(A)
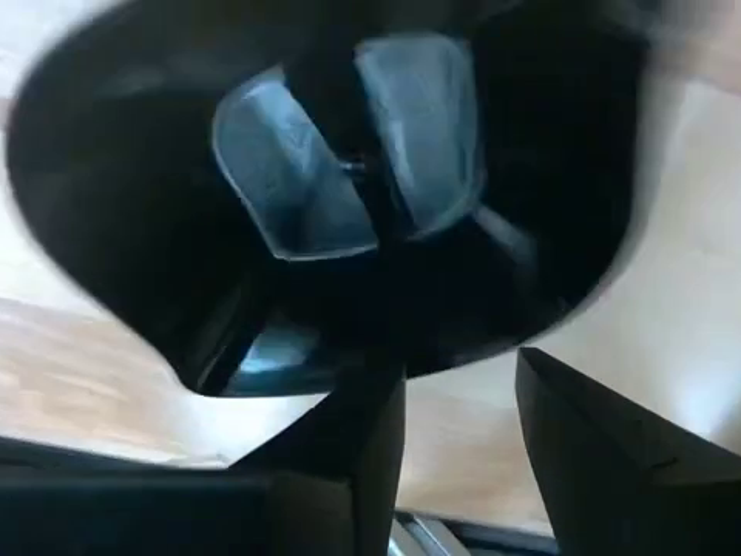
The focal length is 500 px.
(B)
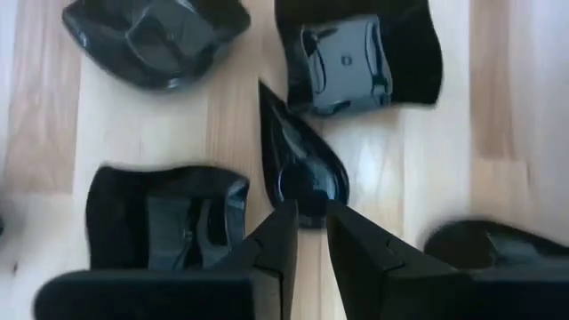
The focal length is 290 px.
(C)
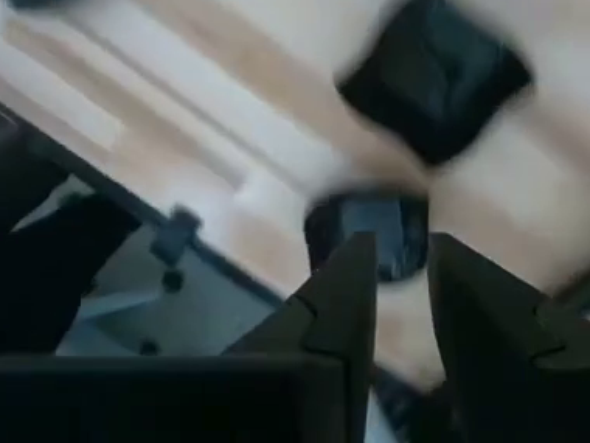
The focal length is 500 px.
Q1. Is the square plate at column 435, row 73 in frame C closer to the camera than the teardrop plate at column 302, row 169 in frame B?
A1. No.

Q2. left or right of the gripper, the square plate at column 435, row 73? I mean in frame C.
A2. right

